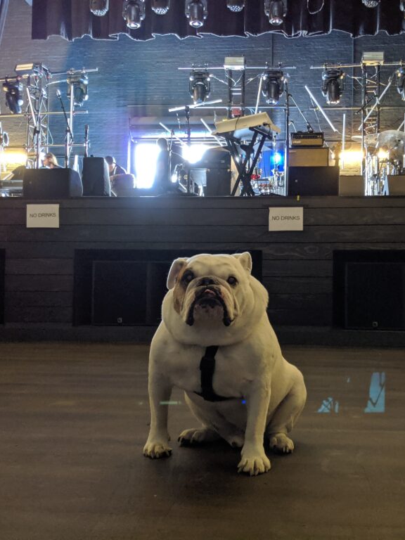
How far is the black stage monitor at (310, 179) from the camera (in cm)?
306.6
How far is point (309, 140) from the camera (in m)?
3.396
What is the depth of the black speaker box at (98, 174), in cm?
341.0
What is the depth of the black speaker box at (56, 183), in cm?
316.2
